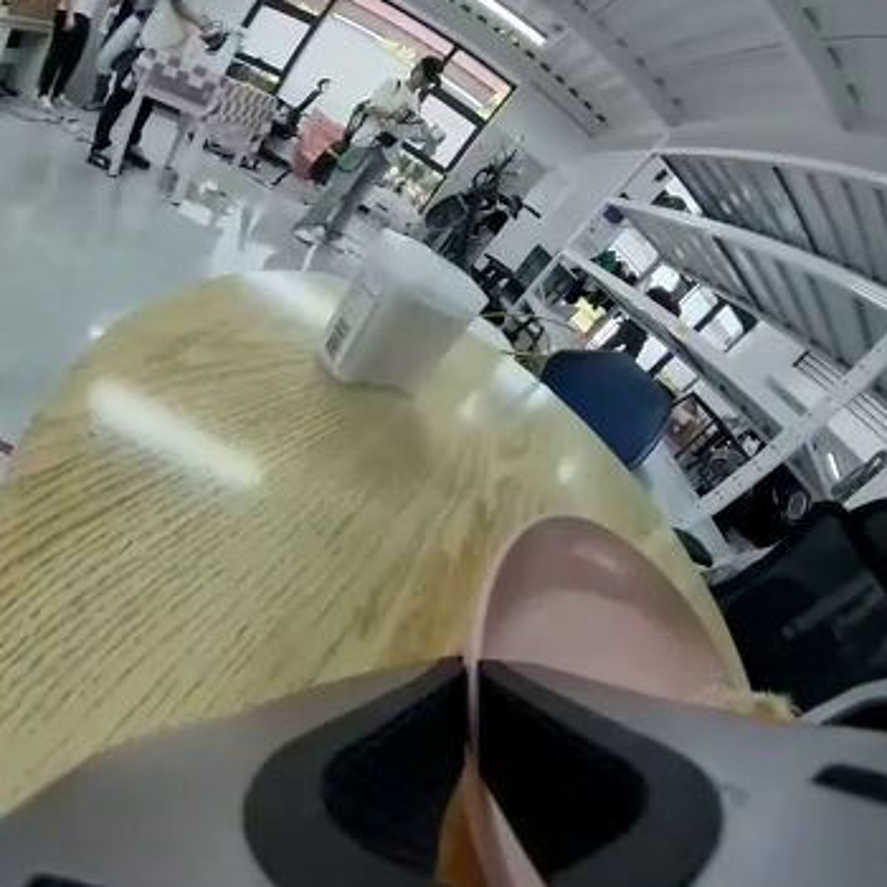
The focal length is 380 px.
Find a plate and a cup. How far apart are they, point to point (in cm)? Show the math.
Plate: at (609, 601), depth ≈ 20.7 cm
Cup: at (396, 310), depth ≈ 18.6 cm
Difference in the image plane ≈ 19.8 cm
Depth difference = 20.7 - 18.6 = 2.1 cm
Total distance = √(difference in the image plane² + depth difference²) = √(19.8² + 2.1²) = 19.9 cm
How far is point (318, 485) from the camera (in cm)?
16.2
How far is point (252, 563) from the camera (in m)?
0.121
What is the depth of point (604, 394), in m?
1.126
